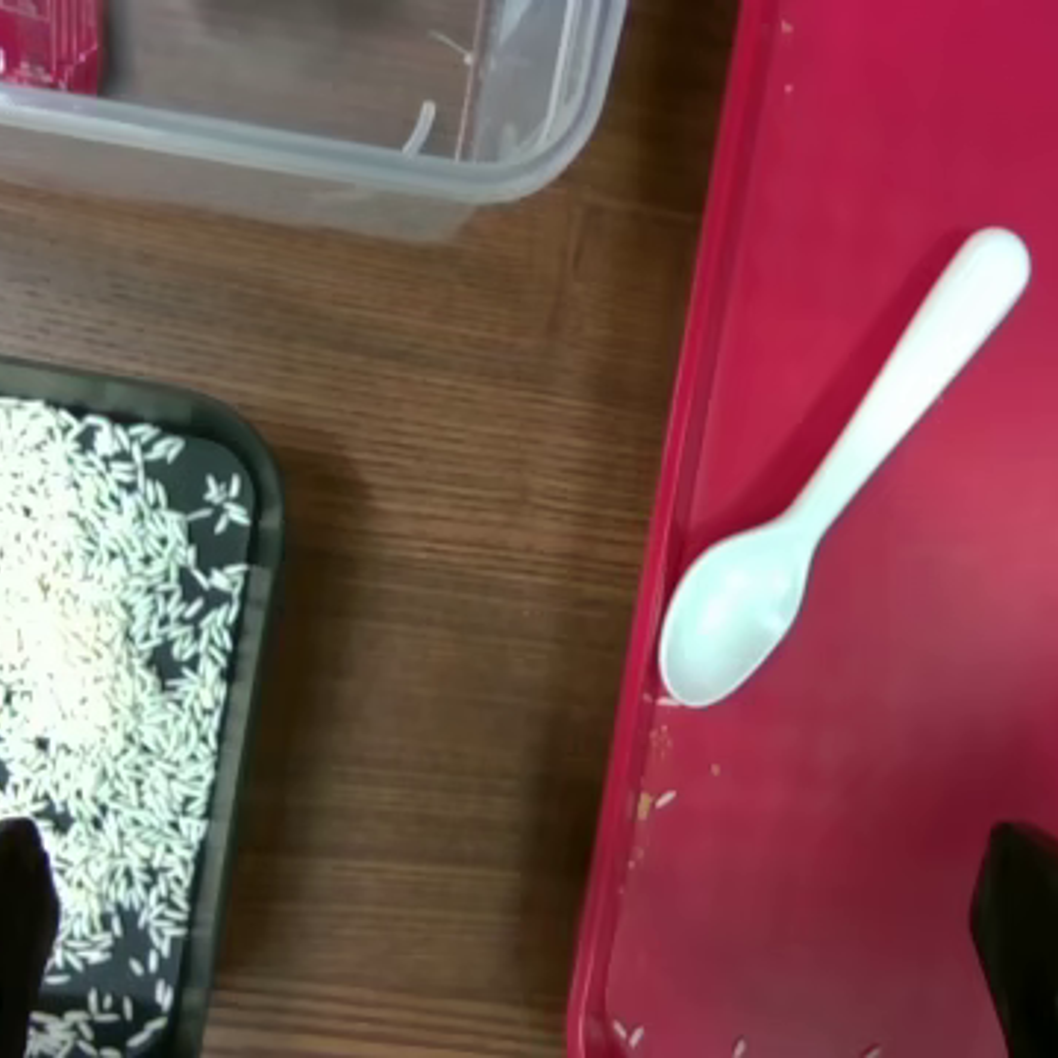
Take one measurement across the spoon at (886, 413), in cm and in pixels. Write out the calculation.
True size ≈ 15.8 cm
Edges: (667, 688), (1021, 245)
Apparent size = √((1021 - 667)² + (688 - 245)²) = 567 px
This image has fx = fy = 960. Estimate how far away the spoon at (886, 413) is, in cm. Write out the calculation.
Distance from the camera = focal length × true size / apparent size = 960 × 15.8 / 567 = 26.8 cm
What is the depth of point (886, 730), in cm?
28.0
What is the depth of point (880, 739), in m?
0.28
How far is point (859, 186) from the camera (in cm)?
26.3
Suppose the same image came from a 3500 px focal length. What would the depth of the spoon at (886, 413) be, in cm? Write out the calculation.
Distance from the camera = focal length × true size / apparent size = 3500 × 15.8 / 567 = 97.5 cm
